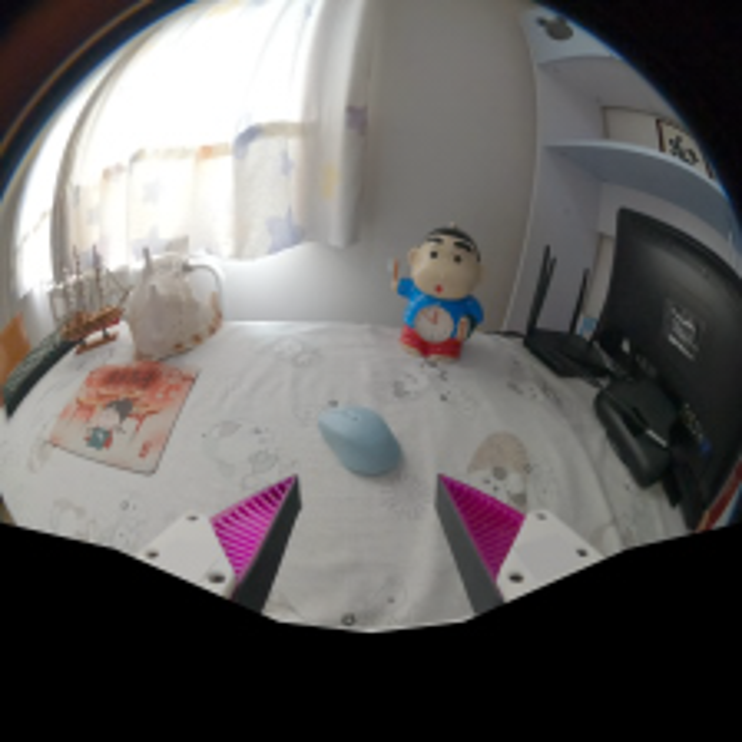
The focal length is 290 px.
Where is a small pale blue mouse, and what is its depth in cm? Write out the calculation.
Pixel: (362, 438)
Edges: (339, 407), (383, 473)
Size in the image = sqrt((383 - 339)**2 + (473 - 407)**2) = 79 px
Actual size ~ 8.4 cm
Distance from the camera = focal length * actual size / size in the image = 290 * 8.4 / 79 = 30.8 cm
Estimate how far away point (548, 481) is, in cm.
28.2
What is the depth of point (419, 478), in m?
0.29
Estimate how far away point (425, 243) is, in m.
0.41
